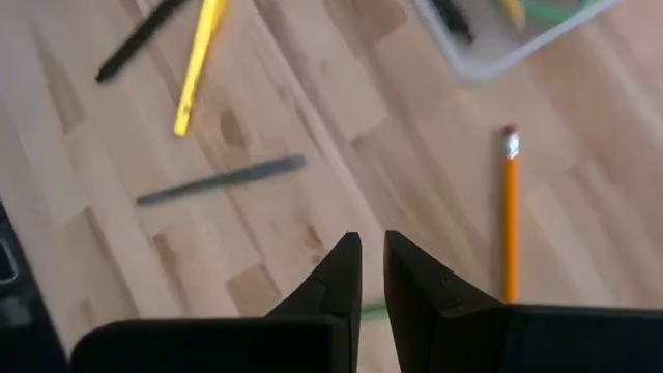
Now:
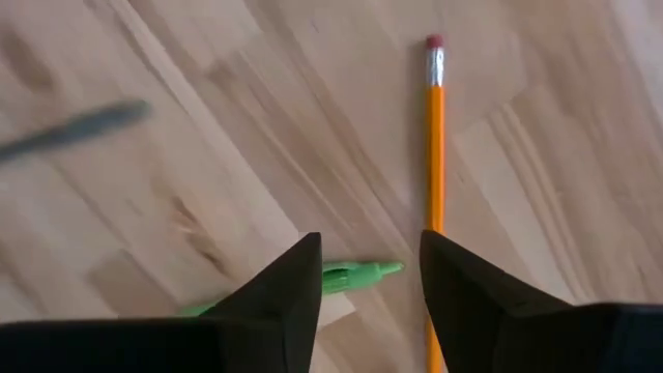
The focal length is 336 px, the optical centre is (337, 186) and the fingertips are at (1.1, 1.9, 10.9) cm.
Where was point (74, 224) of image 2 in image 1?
[230, 241]
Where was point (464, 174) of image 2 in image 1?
[532, 223]
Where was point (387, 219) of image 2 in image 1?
[471, 252]
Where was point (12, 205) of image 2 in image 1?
[192, 224]
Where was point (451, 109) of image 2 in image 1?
[523, 175]
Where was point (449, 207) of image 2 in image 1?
[521, 247]
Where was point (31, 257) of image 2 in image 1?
[192, 265]
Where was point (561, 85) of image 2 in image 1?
[607, 163]
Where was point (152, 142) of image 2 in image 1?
[302, 185]
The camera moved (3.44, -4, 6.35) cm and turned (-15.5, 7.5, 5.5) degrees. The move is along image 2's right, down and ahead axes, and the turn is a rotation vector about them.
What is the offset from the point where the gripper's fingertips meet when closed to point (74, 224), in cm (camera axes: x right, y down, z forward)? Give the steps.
Same point in image 1: (230, 241)
Lens distortion: small
Without the rotation = (230, 241) rotated by (15.5, -7.5, -5.5) degrees = (182, 163)
Parallax in x = 182 - 74 = 108 px
Pixels from centre = 182 - 337 = -155 px
Depth = (focal length · move right - pixels from centre · move ahead) / parallax = (336 · 3.44 - (-155) · 6.35) / 108 = (1155.84 - (-984.25)) / 108 = 2140.09 / 108 = 19.8 cm
Right of the camera ≈ -15.8 cm
Down from the camera ≈ 2.3 cm
Offset = (right, down, depth) - fingertips = (-15.8, 2.3, 19.8) - (1.1, 1.9, 10.9) = (-16.9, 0.4, 8.9) cm
Between the fingers? no
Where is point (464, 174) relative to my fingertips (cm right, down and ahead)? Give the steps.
Same point in image 1: (532, 223)
Lens distortion: small
Without the rotation = (532, 223) rotated by (15.5, -7.5, -5.5) degrees = (477, 116)
Parallax in y = 116 - 174 = -58 px
Pixels from centre = 116 - 186 = -70 px
Depth = (focal length · move down - pixels from centre · move ahead) / parallax = (336 · (-4) - (-70) · 6.35) / (-58) = (-1344 - (-444.5)) / (-58) = -899.5 / (-58) = 15.5 cm
Right of the camera = (x - centre x) · depth / focal length = (464 - 337) · 15.5 / 336 = 5.9 cm
Down from the camera = (y - centre y) · depth / focal length = (174 - 186) · 15.5 / 336 = -0.6 cm
Offset = (right, down, depth) - fingertips = (5.9, -0.6, 15.5) - (1.1, 1.9, 10.9) = (4.8, -2.5, 4.6) cm
Between the fingers? no
